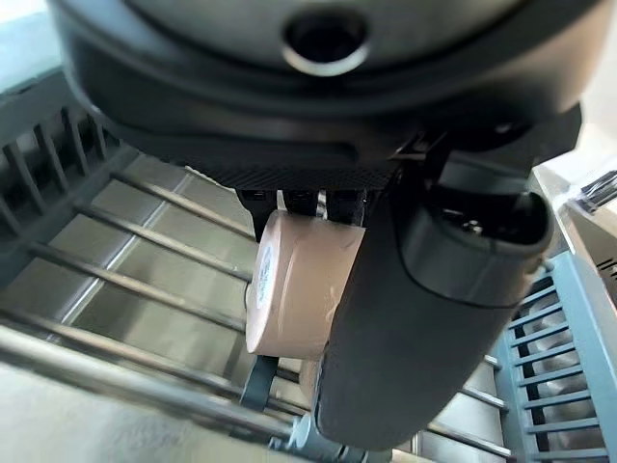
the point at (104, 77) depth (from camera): 2 inches
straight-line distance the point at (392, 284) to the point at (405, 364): 1 inch
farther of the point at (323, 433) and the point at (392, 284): The point at (323, 433)
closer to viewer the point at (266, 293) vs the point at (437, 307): The point at (437, 307)
